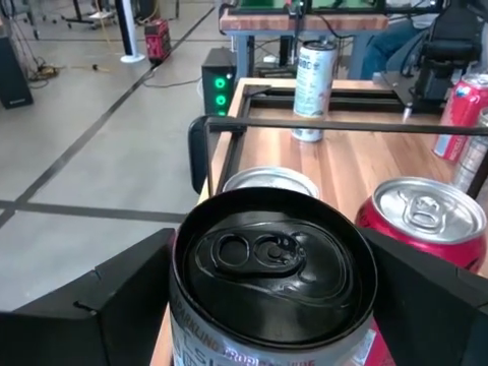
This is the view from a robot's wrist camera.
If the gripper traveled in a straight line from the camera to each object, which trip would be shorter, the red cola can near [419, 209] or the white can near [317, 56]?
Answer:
the red cola can
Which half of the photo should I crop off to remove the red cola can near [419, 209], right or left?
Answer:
right
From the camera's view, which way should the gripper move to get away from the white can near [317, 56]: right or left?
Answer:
left
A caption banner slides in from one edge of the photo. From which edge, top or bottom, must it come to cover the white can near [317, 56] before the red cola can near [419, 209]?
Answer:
top
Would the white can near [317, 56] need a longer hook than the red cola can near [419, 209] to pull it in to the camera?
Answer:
yes
